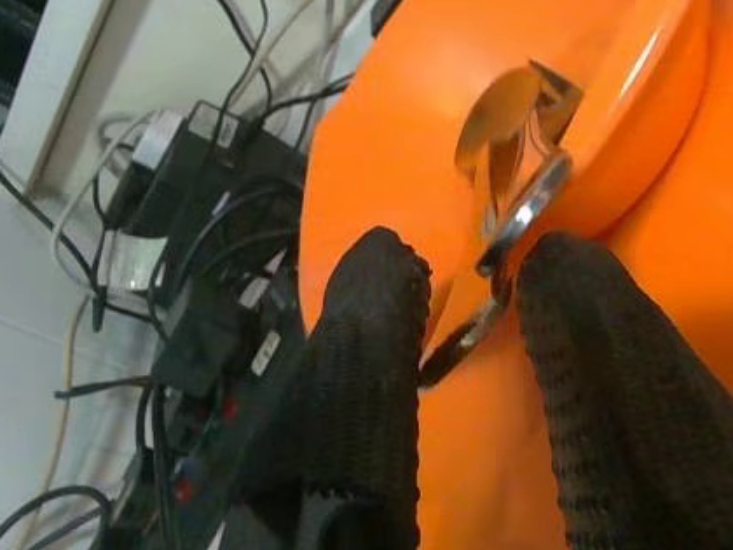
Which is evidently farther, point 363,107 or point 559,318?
point 363,107

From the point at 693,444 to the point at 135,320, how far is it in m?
0.654

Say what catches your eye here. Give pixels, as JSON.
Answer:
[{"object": "metal spoon", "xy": [515, 161]}]

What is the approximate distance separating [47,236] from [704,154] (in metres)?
0.662

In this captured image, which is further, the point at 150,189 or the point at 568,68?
the point at 150,189

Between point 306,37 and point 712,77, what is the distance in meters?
0.428

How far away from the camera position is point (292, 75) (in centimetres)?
58.0

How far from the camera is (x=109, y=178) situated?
0.650 m

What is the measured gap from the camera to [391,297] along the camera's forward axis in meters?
0.084

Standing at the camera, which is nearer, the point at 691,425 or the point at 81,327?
the point at 691,425

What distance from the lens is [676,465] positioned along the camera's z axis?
6.0 centimetres

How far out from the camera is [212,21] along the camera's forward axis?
1.886ft

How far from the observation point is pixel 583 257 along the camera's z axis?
86mm

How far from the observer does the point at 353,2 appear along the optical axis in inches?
20.88

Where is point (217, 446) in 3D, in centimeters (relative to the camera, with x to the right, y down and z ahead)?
(-8.4, 9.7, 41.6)

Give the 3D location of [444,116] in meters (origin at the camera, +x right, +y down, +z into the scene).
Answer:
(0.031, -0.063, 0.276)

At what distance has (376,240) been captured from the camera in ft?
0.320

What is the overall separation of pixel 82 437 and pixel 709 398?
2.018 ft
